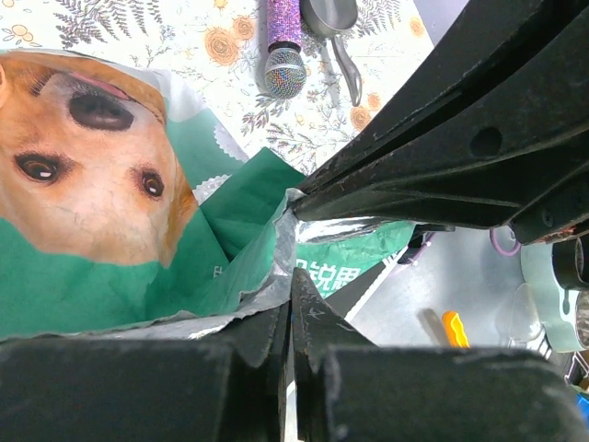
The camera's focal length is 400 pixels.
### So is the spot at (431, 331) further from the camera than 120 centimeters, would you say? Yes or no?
No

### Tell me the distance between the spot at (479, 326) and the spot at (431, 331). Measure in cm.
About 14 centimeters, straight-line.

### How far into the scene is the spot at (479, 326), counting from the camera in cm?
It's about 71 centimeters away.

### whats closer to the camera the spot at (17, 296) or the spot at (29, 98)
The spot at (17, 296), I think.

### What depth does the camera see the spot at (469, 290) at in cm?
70 centimeters or so.

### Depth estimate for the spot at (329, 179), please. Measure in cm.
I'd say 14 centimeters.

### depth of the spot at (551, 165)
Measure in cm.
About 11 centimeters from the camera.

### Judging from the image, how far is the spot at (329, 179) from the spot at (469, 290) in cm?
About 65 centimeters.

